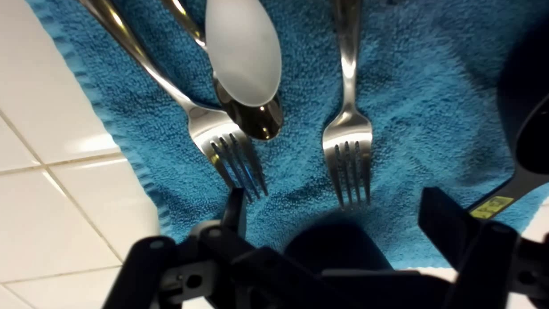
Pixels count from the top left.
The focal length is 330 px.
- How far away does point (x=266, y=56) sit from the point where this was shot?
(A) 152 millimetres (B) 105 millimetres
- (A) 152 millimetres
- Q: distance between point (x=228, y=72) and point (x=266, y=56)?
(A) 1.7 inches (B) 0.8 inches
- (B) 0.8 inches
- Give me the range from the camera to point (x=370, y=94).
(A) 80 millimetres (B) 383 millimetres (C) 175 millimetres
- (C) 175 millimetres
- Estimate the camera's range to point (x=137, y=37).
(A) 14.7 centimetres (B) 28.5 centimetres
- (A) 14.7 centimetres
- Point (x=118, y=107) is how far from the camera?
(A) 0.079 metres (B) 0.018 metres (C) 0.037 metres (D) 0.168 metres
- (D) 0.168 metres
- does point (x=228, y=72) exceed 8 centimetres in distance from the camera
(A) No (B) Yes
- (B) Yes
